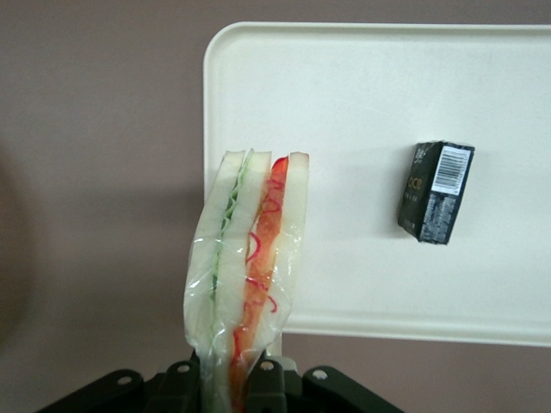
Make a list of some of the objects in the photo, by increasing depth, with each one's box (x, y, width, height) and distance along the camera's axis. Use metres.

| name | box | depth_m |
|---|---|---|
| small black box | [398, 141, 76, 103] | 0.237 |
| white tray | [204, 23, 347, 323] | 0.284 |

